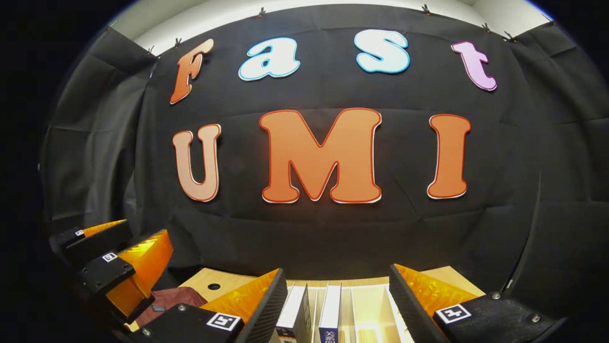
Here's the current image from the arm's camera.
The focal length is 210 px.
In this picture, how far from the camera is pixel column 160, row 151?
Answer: 27.4 in.
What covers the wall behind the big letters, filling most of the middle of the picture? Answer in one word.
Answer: Cloth
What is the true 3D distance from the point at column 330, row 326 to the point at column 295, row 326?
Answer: Around 2.3 in, point to point.
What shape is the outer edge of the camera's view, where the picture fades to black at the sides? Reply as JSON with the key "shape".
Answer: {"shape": "round"}
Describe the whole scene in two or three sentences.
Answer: A wide-angle view shows a black cloth backdrop with large cut-out letters reading "Fast UMI" on it. At the bottom, orange gripper fingers with black mounts and black-and-white square markers reach in over a light wooden surface. Between the fingers on the right are some upright items that look like books in a pale holder, and a dark reddish cloth lies on the left.
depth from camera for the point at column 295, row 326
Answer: Close to 9.0 in.
